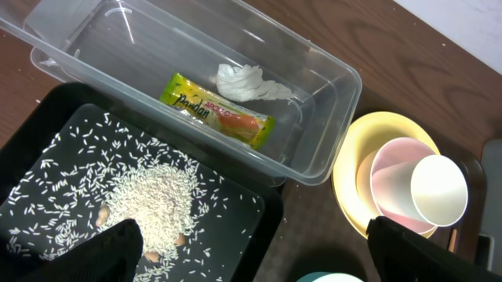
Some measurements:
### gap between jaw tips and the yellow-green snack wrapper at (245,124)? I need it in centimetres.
22.2 centimetres.

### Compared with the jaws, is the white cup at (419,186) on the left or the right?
Right.

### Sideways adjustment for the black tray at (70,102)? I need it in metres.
0.201 metres to the left.

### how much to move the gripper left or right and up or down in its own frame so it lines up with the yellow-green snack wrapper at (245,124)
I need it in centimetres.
1.0 centimetres to the left / 4.6 centimetres down.

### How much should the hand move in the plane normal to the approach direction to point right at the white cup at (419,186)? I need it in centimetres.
18.1 centimetres to the right / 9.3 centimetres down.

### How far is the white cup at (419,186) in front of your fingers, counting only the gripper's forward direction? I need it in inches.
6.1 inches.

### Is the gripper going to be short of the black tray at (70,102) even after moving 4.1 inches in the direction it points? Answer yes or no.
Yes.

